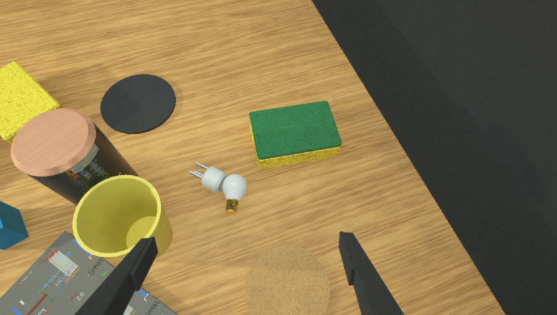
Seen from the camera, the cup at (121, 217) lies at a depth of 32.9 centimetres.
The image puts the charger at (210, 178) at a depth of 35.6 centimetres.
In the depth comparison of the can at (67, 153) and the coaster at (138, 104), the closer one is the can.
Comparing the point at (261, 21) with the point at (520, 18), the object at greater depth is the point at (261, 21).
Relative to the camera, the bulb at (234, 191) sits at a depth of 35.1 centimetres.
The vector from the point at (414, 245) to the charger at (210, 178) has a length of 24.1 centimetres.
